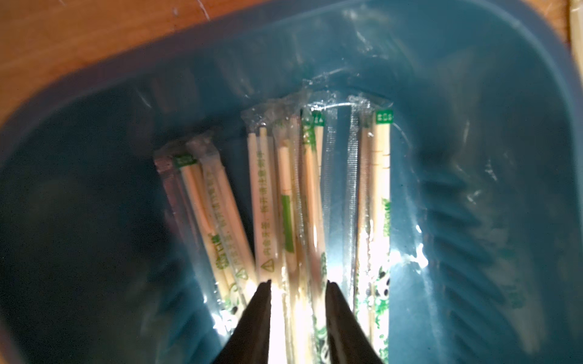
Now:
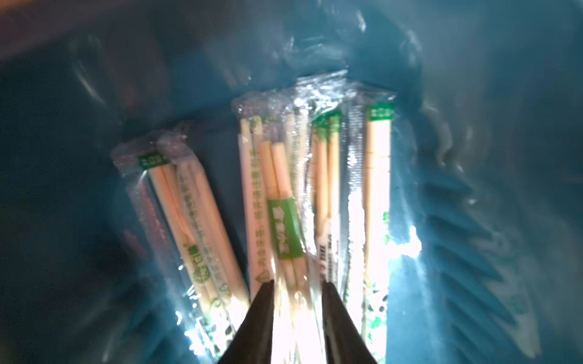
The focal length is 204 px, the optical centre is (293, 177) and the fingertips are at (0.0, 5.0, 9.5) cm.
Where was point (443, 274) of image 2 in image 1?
[443, 265]
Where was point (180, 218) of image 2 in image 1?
[205, 210]
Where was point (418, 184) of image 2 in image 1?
[420, 182]
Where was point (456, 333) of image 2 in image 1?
[457, 321]
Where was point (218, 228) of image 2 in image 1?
[235, 218]
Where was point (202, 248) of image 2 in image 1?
[222, 237]
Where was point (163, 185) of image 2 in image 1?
[191, 181]
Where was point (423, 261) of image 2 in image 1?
[424, 252]
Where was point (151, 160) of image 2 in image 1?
[184, 159]
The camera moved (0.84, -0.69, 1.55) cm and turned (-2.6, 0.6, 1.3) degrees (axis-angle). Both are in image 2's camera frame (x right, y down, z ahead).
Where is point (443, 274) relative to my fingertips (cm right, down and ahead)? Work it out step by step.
Match in image 1: (443, 265)
Lens distortion: small
With the camera's turn undone = (443, 265) rotated by (2.6, -0.6, -1.3) degrees = (439, 250)
Disparity in y = 250 - 274 = -24 px
Pixels from centre = 250 - 177 = 73 px
Depth = (focal length * move down - pixels from centre * move ahead) / disparity = (204 * (-0.69) - 73 * 1.55) / (-24) = (-140.76 - 113.15) / (-24) = -253.91 / (-24) = 10.6 cm
Right of the camera: about 7.8 cm
Down from the camera: about 4.8 cm
From the fingertips = (right, down, depth) - fingertips = (7.8, 4.8, 10.6) - (0.0, 5.0, 9.5) = (7.8, -0.2, 1.1) cm
Between the fingers? no
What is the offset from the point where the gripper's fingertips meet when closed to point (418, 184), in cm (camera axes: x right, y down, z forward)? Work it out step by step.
Match in image 1: (420, 182)
Lens distortion: small
With the camera's turn undone = (420, 182) rotated by (2.6, -0.6, -1.3) degrees = (417, 170)
Disparity in y = 170 - 184 = -14 px
Pixels from centre = 170 - 177 = -7 px
Depth = (focal length * move down - pixels from centre * move ahead) / disparity = (204 * (-0.69) - (-7) * 1.55) / (-14) = (-140.76 - (-10.85)) / (-14) = -129.91 / (-14) = 9.3 cm
Right of the camera = (x - centre x) * depth / focal length = (418 - 293) * 9.3 / 204 = 5.7 cm
Down from the camera = (y - centre y) * depth / focal length = (184 - 177) * 9.3 / 204 = 0.3 cm
From the fingertips = (right, down, depth) - fingertips = (5.7, 0.3, 9.3) - (0.0, 5.0, 9.5) = (5.7, -4.7, -0.2) cm
Between the fingers? no
